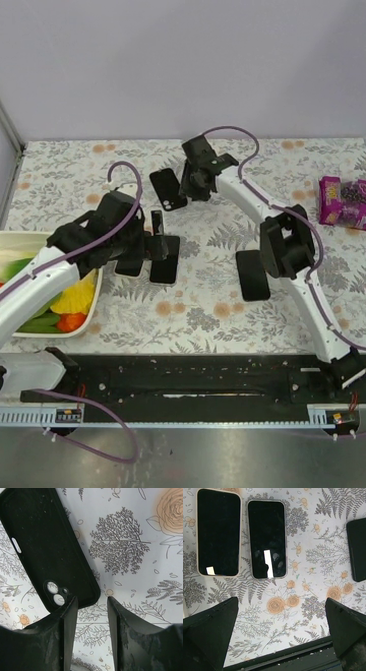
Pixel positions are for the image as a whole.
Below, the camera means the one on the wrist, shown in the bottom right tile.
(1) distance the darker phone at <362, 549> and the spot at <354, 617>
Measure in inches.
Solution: The distance is about 12.5 in.
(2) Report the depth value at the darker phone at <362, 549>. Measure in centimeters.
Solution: 34.4 cm or so.
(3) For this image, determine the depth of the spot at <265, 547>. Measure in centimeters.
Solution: 29.1 cm, roughly.
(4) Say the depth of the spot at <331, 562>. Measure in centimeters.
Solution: I'd say 34.1 cm.
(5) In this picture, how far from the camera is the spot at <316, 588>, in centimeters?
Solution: I'd say 34.4 cm.
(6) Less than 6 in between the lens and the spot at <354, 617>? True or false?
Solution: True
